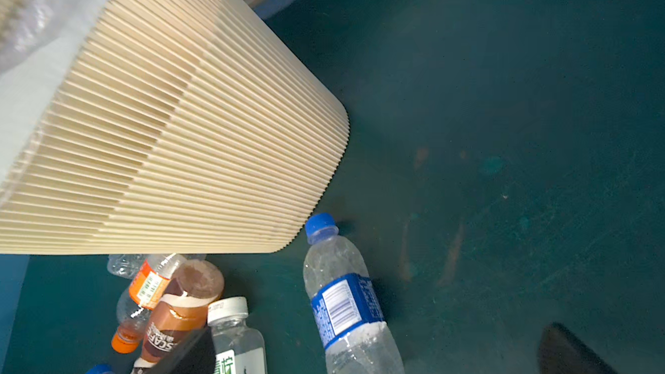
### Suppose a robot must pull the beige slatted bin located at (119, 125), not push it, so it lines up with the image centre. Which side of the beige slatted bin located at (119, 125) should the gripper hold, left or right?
right

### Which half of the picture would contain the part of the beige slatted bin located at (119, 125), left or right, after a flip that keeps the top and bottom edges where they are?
right

